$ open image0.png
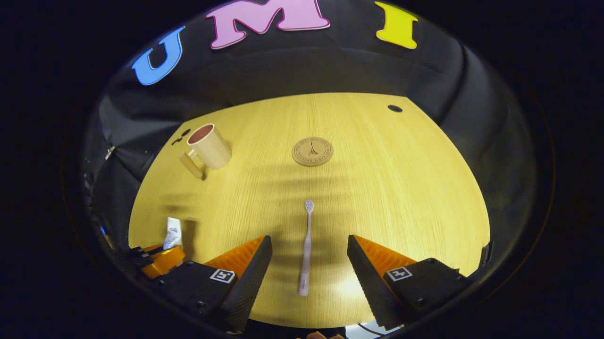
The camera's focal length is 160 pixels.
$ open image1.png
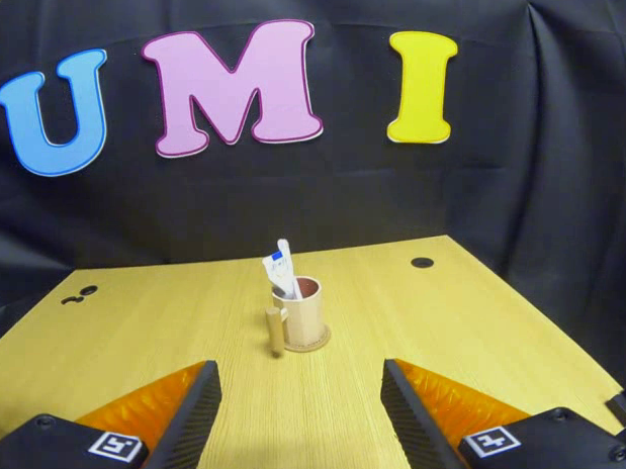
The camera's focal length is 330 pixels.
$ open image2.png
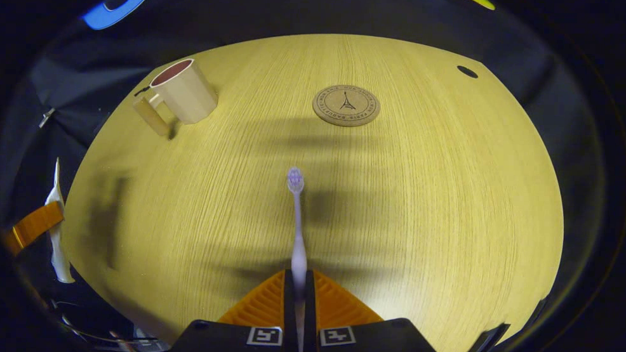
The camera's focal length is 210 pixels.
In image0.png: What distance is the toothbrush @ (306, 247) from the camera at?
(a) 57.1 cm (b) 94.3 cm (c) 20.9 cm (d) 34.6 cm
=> (c) 20.9 cm
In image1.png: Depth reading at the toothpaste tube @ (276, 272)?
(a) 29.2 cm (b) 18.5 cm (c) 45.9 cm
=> (c) 45.9 cm
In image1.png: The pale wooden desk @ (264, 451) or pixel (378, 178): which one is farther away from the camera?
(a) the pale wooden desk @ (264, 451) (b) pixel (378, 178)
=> (b) pixel (378, 178)
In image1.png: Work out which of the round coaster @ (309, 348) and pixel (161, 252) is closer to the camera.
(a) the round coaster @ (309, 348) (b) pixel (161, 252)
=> (a) the round coaster @ (309, 348)
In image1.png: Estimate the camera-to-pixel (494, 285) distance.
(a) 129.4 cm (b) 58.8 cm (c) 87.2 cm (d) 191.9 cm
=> (b) 58.8 cm
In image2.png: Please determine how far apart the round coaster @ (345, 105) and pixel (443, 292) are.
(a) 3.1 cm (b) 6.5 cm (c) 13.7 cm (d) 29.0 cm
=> (d) 29.0 cm
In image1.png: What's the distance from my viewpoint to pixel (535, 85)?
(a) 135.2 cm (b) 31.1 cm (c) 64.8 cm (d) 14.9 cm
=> (c) 64.8 cm
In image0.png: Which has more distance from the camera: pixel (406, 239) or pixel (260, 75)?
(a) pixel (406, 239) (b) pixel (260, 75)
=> (b) pixel (260, 75)
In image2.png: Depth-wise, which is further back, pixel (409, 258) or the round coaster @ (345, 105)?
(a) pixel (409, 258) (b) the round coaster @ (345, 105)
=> (b) the round coaster @ (345, 105)
